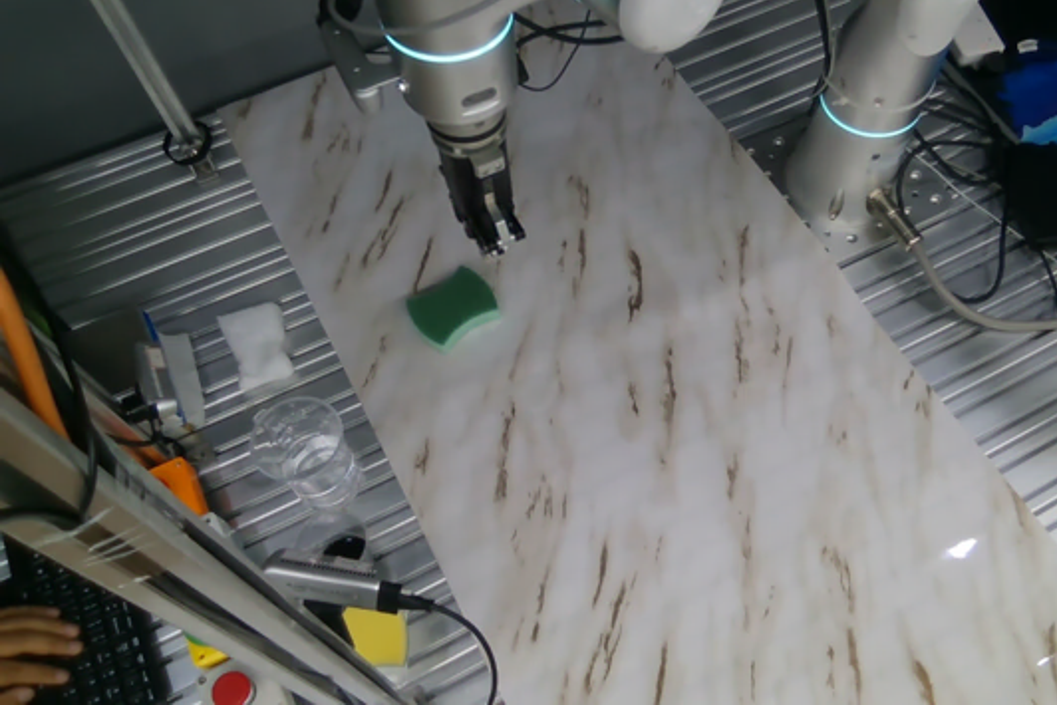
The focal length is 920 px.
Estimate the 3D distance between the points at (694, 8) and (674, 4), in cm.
2.5
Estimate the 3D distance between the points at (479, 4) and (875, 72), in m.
0.512
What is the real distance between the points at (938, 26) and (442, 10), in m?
0.541
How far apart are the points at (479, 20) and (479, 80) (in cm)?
5.7
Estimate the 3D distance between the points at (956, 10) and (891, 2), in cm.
7.1
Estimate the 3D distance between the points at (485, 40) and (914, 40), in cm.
48.8
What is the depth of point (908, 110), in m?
1.055
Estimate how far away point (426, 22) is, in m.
0.651
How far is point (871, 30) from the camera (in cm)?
96.6
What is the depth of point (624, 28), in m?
0.644
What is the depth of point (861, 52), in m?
0.993
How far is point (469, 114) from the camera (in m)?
0.737
